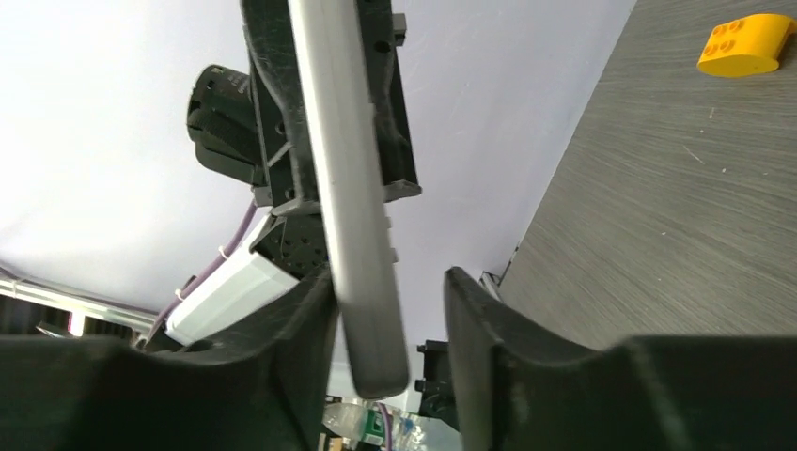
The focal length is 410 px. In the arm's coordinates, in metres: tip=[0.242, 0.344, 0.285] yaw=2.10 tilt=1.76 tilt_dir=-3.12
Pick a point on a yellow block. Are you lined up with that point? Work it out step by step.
Yellow block: at (745, 42)
Where the gripper would land, going straight down: right of the image
Offset right in the image ≈ 0.192 m, ignoring height (the point only appears left of the landing spot because of the viewpoint)
Offset up in the image ≈ 0.217 m
Image right, in the arm's axes = (cos(yaw), sin(yaw)) = (cos(2.10), sin(2.10)) = (-0.505, 0.863)
Image up, in the arm's axes = (-sin(yaw), cos(yaw)) = (-0.863, -0.505)
Move = offset right · image right + offset up · image up = 0.192 · (-0.505, 0.863) + 0.217 · (-0.863, -0.505) = (-0.284, 0.056) m
New position = tip + move = (0.242, 0.344) + (-0.284, 0.056) = (-0.042, 0.400) m
Distance to move = √((-0.284)² + 0.056²) = 0.289 m
Lined up (within 0.02 m)? 0.289 ≥ 0.02, so no
